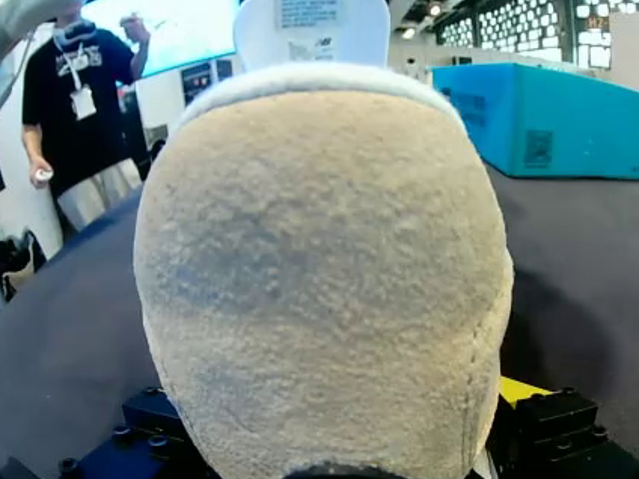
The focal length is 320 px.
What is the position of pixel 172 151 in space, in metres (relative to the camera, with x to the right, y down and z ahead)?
(-0.026, -0.016, 0.050)

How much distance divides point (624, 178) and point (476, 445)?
499 millimetres

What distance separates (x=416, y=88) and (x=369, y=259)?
32mm

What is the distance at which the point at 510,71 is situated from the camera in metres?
0.28

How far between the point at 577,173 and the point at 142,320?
496 mm

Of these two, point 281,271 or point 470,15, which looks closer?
point 281,271

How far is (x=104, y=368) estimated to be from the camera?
154mm

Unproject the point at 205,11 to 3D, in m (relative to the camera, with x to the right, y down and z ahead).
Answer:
(-0.698, -1.307, 1.391)

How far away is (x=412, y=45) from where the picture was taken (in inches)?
209.33

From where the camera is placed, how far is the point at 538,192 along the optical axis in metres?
0.28

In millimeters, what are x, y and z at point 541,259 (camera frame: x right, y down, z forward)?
(153, 12, 181)

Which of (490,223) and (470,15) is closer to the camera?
(490,223)

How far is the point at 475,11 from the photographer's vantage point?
176.34 inches

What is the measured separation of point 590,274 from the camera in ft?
0.51

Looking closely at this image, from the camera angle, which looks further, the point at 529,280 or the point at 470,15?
the point at 470,15

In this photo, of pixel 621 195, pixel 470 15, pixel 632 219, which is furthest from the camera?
pixel 470 15

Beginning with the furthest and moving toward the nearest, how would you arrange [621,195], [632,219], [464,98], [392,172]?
[464,98]
[621,195]
[632,219]
[392,172]

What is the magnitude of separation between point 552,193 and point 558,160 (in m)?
0.07

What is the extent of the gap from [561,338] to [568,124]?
1.013ft

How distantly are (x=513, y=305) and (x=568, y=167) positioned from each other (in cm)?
29.1

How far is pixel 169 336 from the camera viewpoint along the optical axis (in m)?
0.05

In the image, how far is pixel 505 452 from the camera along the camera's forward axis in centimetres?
5.9

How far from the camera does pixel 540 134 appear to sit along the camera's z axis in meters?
0.29
